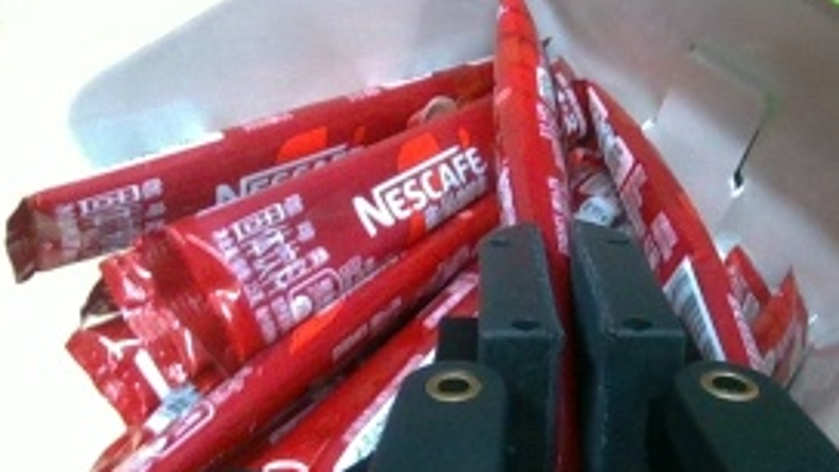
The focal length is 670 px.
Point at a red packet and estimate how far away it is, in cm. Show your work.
Location: (257, 393)
Endpoints: (268, 350), (302, 394)
Size in the image = √((302 − 268)² + (394 − 350)²) = 56 px
Physical size ≈ 1.0 cm
Depth = focal length × physical size / size in the image = 670 × 1.0 / 56 = 12.0 cm
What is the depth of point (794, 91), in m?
0.159
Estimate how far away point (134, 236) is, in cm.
13.3
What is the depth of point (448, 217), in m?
0.152
